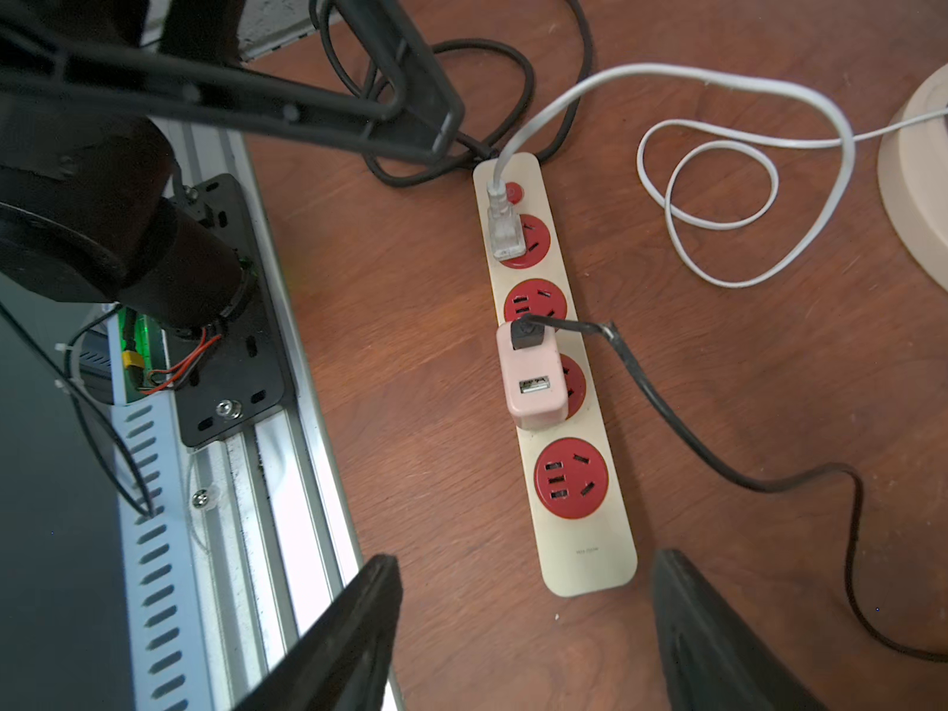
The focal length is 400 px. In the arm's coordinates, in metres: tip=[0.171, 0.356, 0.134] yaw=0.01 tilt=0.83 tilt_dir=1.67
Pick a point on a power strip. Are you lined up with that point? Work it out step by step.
Power strip: pixel (589, 556)
Spot straight below the gripper: (550, 543)
Error right in the picture ≈ 0.018 m
Error up in the picture ≈ -0.005 m
Picture right, in the arm's axes = (cos(yaw), sin(yaw)) = (cos(0.01), sin(0.01)) = (1.000, 0.010)
Picture up, in the arm's axes = (-sin(yaw), cos(yaw)) = (-0.010, 1.000)
Move = error right * picture right + error up * picture up = 0.018 * (1.000, 0.010) + (-0.005) * (-0.010, 1.000) = (0.018, -0.005) m
New position = tip + move = (0.171, 0.356) + (0.018, -0.005) = (0.189, 0.351) m
Distance to move = sqrt(0.018^2 + (-0.005)^2) = 0.019 m
Lined up (within 0.02 m)? 0.019 < 0.02, so yes
